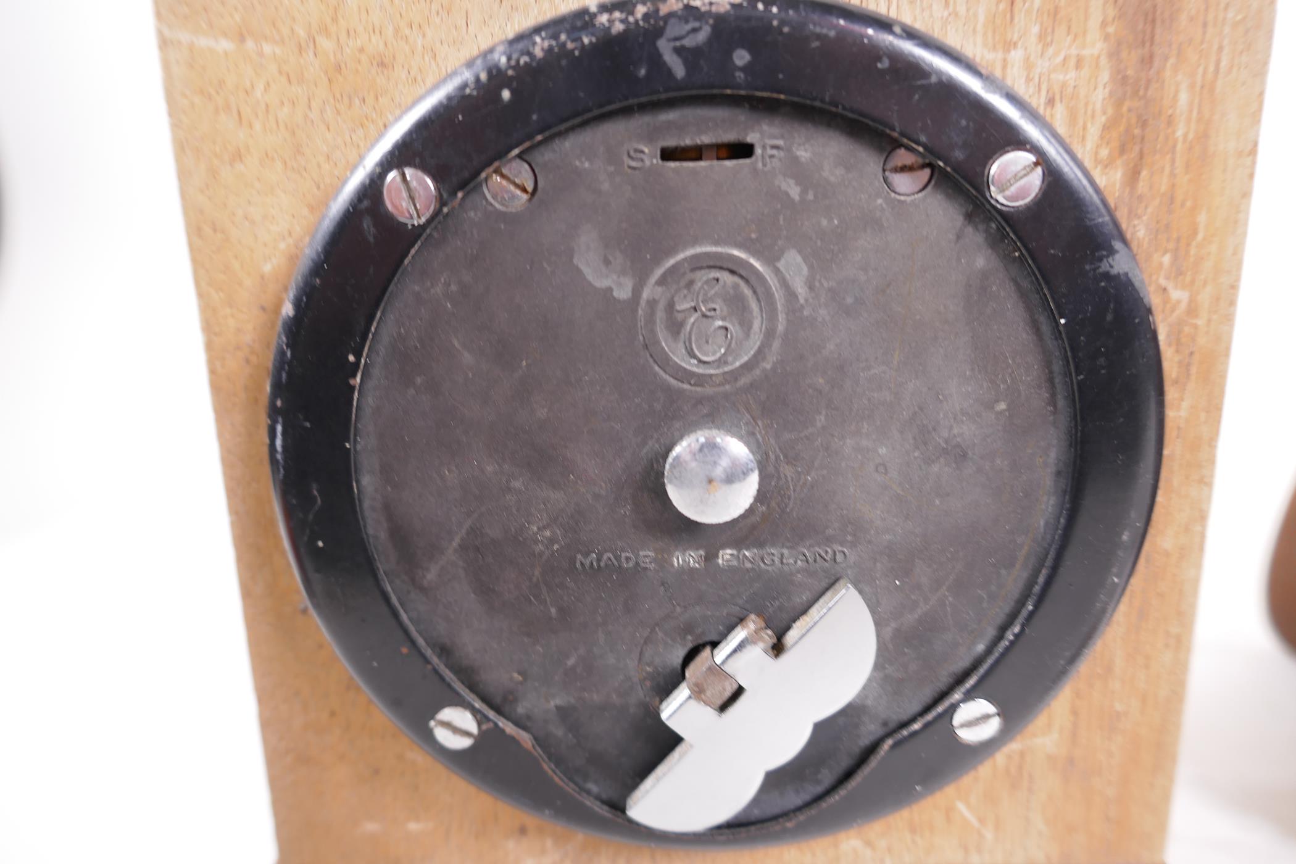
Where along the depth axis is the silver chrome knob, counting from the camera?
1) 115mm
2) 1055mm
3) 505mm
4) 241mm
1
Roughly how far is the metal winding key at pixel (756, 711) from the circular embossed medallion at pixel (710, 318) in the actual scene?
1) 23mm
2) 42mm
3) 77mm
2
What depth does the camera see the metal winding key at?
1) 236mm
2) 121mm
2
Please tell me the depth of the circular embossed medallion as seen from the camera.
1) 117mm
2) 15mm
3) 59mm
4) 30mm
1
Tell me how far into the scene the surface at (352, 102) sits, measured from the camera.
1) 55mm
2) 118mm
2
Can you tell how far the surface at (1172, 530) is from the camera?
1) 188mm
2) 132mm
2
Range to the surface at (225, 47)?
1) 55mm
2) 12mm
3) 26mm
4) 117mm
4
